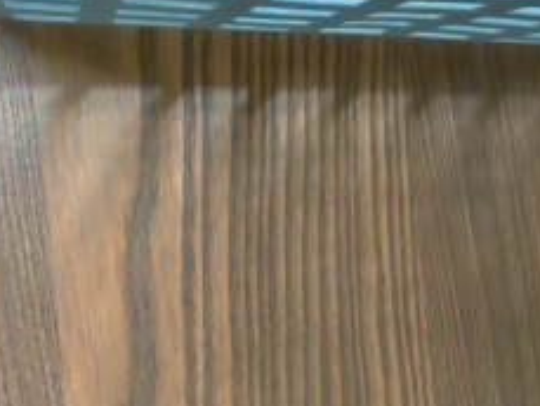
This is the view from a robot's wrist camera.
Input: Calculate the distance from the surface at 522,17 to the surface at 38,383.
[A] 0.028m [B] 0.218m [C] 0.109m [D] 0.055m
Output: [B] 0.218m
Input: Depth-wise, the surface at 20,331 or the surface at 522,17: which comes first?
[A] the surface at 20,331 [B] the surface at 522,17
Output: [B] the surface at 522,17
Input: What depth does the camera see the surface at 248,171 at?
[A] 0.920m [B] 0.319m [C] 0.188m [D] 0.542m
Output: [B] 0.319m
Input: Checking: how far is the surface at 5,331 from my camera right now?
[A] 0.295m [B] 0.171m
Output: [A] 0.295m
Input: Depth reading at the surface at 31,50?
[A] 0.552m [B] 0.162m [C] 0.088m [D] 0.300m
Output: [D] 0.300m
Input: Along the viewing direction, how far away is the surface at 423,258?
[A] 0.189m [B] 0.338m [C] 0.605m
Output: [B] 0.338m
